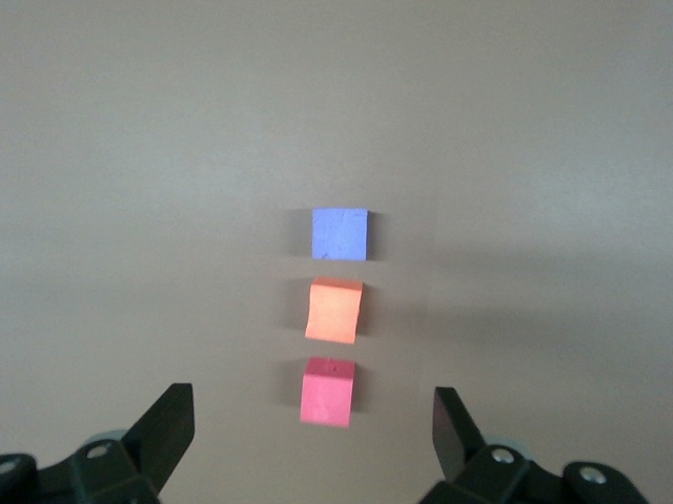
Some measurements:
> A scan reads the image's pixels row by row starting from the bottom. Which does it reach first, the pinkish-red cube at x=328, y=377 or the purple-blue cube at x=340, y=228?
The pinkish-red cube.
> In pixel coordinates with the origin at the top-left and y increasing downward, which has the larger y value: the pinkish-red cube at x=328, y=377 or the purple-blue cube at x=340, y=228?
The pinkish-red cube.
